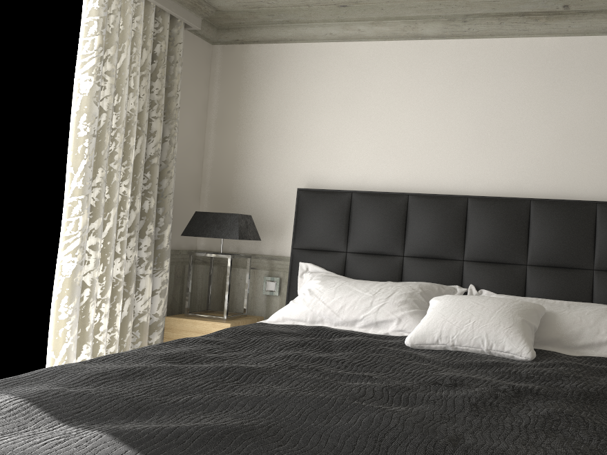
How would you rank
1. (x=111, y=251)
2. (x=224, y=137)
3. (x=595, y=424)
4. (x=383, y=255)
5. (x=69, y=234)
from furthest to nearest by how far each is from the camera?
(x=224, y=137) > (x=383, y=255) > (x=111, y=251) > (x=69, y=234) > (x=595, y=424)

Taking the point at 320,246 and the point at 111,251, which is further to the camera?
the point at 320,246

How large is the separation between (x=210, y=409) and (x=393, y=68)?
295cm

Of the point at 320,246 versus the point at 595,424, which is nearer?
the point at 595,424

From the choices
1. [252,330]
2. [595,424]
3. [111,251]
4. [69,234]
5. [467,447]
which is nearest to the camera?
[467,447]

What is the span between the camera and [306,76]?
4387 mm

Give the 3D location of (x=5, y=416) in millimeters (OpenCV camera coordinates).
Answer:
(-750, 483, 1707)

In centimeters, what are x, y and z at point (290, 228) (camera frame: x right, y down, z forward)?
(-9, 0, 439)

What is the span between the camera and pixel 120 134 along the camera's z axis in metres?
3.72

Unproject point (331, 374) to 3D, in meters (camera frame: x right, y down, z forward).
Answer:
(0.11, 0.55, 2.26)

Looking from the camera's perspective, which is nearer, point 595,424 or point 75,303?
point 595,424

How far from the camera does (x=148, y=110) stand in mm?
3911

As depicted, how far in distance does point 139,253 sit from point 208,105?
1333 millimetres

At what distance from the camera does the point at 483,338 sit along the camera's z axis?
2.77 metres

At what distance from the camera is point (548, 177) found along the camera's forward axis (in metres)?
3.65

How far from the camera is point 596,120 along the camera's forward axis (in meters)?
3.54

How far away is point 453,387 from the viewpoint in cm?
209

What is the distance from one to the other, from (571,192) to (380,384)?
7.16 feet

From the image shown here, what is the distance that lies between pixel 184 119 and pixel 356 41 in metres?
1.34

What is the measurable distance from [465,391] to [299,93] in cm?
290

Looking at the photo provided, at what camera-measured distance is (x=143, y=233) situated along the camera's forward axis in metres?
3.98

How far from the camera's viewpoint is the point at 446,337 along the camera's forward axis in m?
2.86

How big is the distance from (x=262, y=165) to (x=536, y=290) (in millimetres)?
2139
